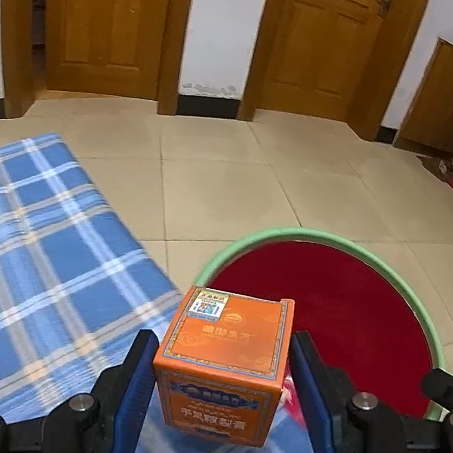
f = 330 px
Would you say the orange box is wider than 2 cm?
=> Yes.
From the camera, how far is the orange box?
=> 10.9 cm.
